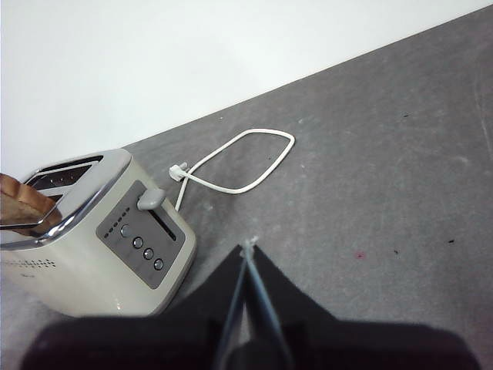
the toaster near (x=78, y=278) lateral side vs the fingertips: Left
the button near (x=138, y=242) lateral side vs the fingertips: Left
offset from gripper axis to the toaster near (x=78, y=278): Left 18.3 centimeters / down 15.3 centimeters
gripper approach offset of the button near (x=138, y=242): 22.8 centimeters
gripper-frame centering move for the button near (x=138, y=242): Left 12.9 centimeters / down 13.2 centimeters
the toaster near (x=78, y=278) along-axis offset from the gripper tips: 19.1 centimeters
